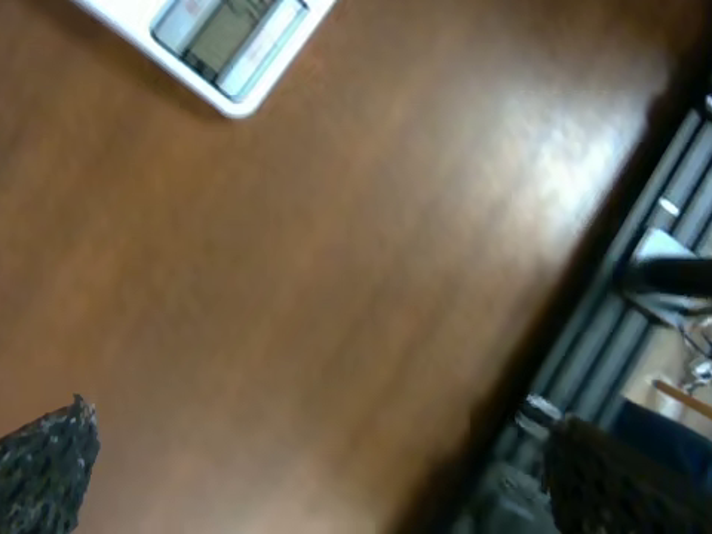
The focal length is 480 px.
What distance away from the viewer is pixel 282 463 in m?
0.286

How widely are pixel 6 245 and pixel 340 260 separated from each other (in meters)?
0.183

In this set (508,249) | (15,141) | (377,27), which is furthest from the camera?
(508,249)

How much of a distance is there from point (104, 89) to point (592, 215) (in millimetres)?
308

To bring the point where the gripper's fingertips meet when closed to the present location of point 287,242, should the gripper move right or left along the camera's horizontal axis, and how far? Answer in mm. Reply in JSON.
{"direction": "left", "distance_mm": 34}

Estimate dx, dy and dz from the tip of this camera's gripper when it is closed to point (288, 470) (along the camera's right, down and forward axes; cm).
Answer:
(-3.5, 8.9, 19.3)

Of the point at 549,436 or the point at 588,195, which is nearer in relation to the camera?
the point at 549,436

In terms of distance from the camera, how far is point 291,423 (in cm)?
28.7

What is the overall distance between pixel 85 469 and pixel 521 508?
0.273 m

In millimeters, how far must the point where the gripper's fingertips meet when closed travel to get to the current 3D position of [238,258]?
194

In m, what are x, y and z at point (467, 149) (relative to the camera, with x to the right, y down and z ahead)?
(0.069, -0.073, 0.303)

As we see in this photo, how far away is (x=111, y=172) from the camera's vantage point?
10.12 inches

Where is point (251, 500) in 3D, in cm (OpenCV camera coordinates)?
(-6.3, 14.0, 28.3)

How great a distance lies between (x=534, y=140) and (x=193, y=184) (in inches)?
8.40

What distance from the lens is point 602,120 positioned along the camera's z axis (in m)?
0.324

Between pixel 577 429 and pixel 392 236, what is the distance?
21.0 centimetres

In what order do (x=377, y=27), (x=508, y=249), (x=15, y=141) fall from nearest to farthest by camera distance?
1. (x=15, y=141)
2. (x=377, y=27)
3. (x=508, y=249)

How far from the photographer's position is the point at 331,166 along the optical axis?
28.5 centimetres

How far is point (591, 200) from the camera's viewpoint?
1.066 ft

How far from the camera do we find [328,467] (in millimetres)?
293

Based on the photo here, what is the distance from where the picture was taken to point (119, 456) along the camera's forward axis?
265 mm

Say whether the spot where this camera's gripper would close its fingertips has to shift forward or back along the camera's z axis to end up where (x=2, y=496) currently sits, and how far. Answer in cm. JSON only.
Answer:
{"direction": "back", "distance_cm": 2.9}

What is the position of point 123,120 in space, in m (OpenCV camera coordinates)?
(-0.128, -0.081, 0.257)

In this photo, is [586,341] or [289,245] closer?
[289,245]

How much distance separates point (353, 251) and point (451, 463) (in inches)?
5.94

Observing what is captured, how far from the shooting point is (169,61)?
0.796 ft
